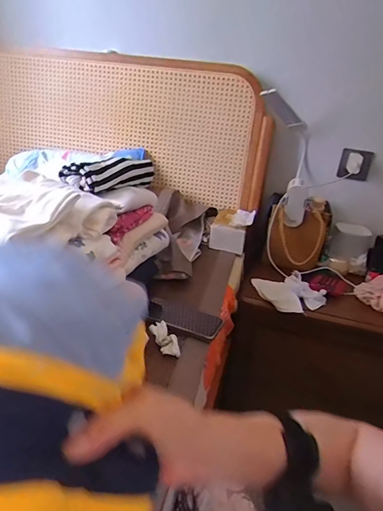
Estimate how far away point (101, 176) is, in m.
0.704
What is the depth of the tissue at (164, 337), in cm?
64.3
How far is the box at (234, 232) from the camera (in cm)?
108.3
